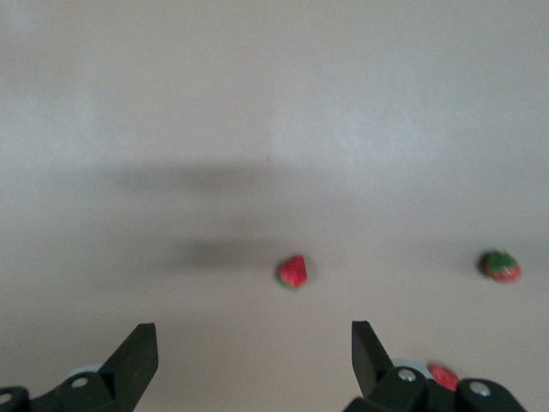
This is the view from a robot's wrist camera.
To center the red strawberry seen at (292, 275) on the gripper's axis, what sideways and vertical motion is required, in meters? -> right: 0.030 / down: 0.035
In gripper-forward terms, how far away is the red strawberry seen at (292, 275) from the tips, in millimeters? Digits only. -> 190
